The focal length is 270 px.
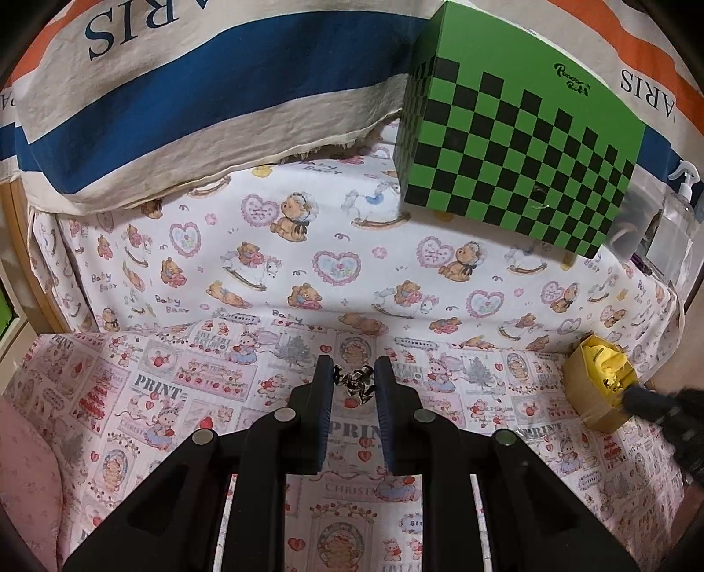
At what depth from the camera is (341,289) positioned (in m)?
0.217

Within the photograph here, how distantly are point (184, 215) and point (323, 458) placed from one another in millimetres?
202

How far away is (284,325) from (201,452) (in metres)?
0.192

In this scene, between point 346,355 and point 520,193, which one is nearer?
point 520,193

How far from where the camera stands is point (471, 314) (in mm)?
224

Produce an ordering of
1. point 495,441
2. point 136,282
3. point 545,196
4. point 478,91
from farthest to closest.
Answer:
point 136,282, point 545,196, point 478,91, point 495,441

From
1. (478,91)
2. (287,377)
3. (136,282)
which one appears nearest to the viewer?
(478,91)

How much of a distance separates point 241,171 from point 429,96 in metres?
0.134

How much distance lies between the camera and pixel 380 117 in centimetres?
20.1

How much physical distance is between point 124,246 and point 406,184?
0.272 metres

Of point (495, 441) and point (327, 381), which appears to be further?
point (327, 381)

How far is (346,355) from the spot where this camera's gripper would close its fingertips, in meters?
0.103

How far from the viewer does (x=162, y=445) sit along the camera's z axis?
13.8cm

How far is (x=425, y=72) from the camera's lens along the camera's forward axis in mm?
114

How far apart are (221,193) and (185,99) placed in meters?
0.078

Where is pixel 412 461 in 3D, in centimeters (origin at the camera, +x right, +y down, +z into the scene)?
(1.8, 4.8, 6.5)

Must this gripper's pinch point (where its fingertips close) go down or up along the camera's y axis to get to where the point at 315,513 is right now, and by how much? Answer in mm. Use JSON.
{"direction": "down", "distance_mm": 99}

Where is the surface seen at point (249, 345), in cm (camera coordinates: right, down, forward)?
(-8.9, 4.6, 22.5)

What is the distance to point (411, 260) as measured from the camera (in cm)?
19.6

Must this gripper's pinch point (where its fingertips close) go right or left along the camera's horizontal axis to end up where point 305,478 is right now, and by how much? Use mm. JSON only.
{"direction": "left", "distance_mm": 28}

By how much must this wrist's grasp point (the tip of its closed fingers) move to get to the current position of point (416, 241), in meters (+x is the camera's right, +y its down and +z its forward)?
(0.048, -0.072, 0.056)

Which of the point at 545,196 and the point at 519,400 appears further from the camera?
the point at 519,400

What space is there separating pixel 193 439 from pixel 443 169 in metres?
0.169

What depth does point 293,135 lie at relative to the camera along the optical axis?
16.6 cm

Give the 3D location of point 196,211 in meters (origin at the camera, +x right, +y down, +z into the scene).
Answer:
(-0.119, -0.064, 0.179)

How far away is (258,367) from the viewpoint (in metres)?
0.208

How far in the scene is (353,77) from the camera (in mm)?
146
